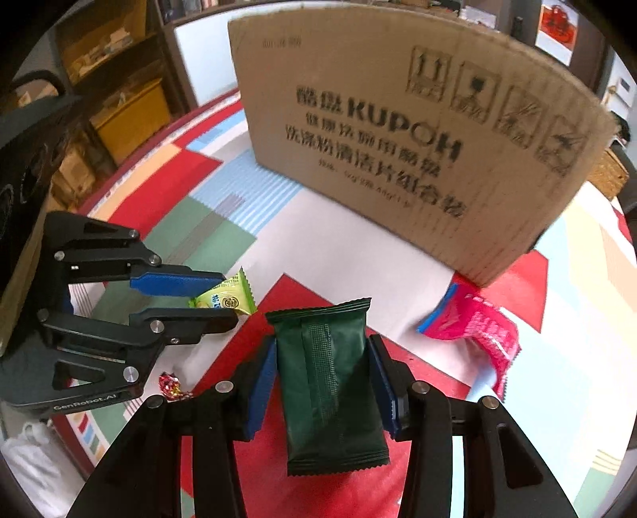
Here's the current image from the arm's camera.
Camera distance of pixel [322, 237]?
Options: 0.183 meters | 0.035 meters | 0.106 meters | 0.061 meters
0.183 meters
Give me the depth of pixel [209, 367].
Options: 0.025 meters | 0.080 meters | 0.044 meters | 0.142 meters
0.142 meters
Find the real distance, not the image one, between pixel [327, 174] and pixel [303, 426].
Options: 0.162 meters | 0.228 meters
0.162 meters
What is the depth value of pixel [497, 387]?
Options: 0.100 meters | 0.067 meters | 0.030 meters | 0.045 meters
0.100 meters
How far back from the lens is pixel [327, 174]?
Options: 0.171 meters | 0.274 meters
0.171 meters
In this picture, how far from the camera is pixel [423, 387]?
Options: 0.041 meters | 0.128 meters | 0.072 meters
0.072 meters
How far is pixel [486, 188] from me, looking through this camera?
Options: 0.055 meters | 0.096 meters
0.096 meters
